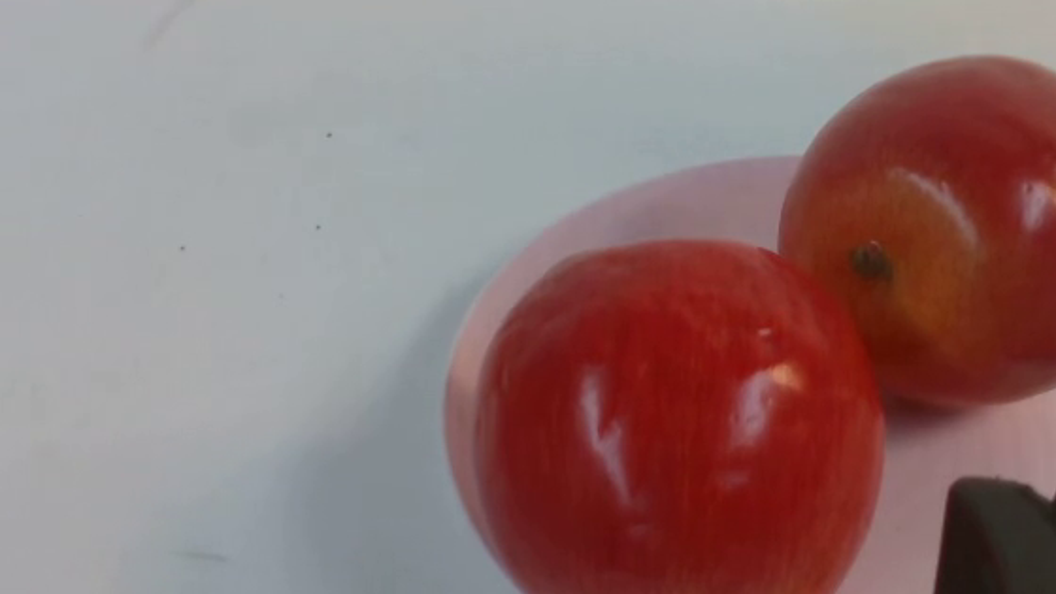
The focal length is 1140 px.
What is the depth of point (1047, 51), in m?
0.416
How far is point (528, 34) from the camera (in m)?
0.438
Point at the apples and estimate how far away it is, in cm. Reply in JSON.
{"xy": [679, 430], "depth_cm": 19.1}
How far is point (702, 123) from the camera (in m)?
0.390
